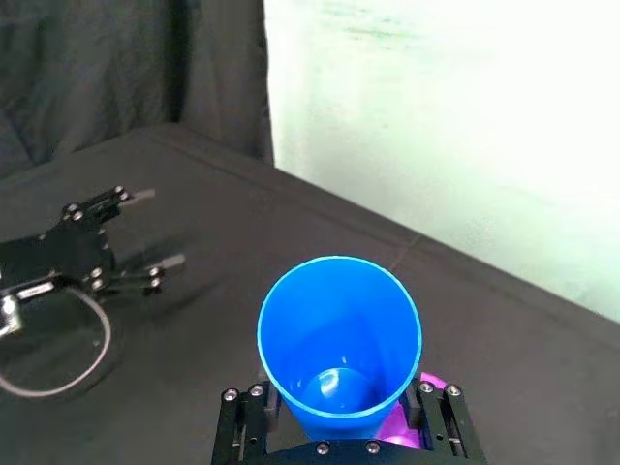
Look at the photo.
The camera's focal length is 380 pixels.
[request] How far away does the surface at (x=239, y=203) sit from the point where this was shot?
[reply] 22.0 inches.
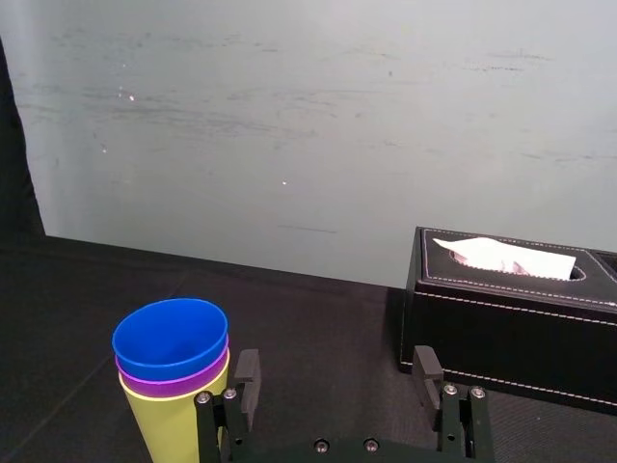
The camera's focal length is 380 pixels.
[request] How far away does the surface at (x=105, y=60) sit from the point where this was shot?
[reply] 28.2 inches.
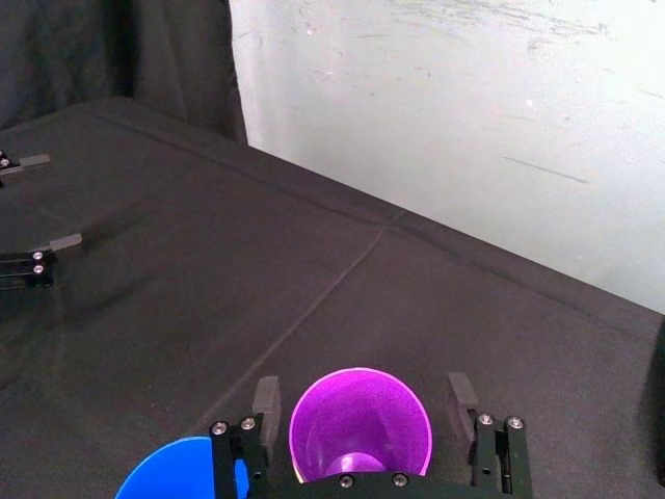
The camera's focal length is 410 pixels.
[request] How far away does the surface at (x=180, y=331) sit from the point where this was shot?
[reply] 13.3 inches.
